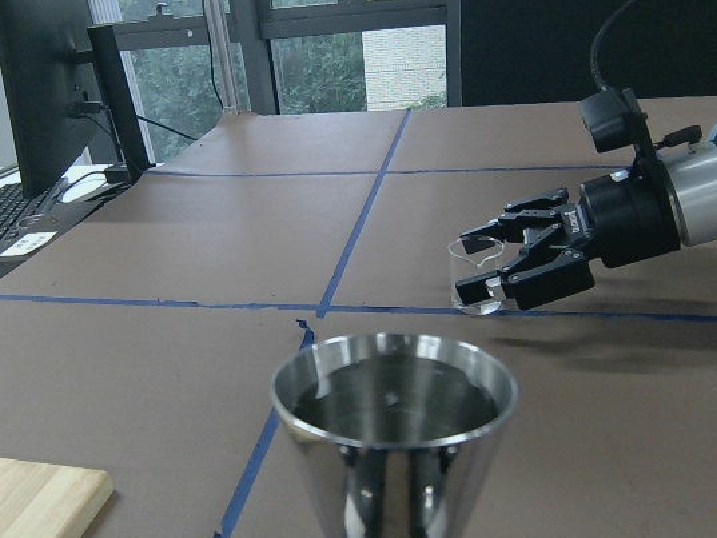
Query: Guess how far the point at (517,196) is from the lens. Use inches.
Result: 32.2 inches from the camera.
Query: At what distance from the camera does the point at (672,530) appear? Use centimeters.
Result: The depth is 35.2 centimeters.
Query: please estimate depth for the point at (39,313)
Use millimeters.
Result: 635 millimeters or so.
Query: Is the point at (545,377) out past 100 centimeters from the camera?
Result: no
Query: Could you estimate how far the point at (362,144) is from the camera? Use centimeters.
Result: Roughly 109.5 centimeters from the viewpoint.
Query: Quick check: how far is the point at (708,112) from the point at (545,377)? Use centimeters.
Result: They're about 83.8 centimeters apart.
